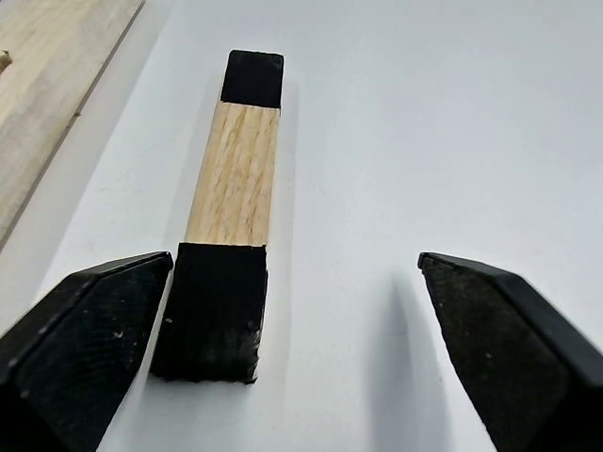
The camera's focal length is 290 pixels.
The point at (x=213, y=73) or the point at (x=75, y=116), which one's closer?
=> The point at (x=75, y=116) is nearer the lens.
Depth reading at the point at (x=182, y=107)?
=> I'd estimate 15 cm.
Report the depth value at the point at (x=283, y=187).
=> Estimated at 13 cm.
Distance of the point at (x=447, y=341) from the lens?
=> 8 cm from the camera.
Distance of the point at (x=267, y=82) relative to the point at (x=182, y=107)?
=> roughly 5 cm
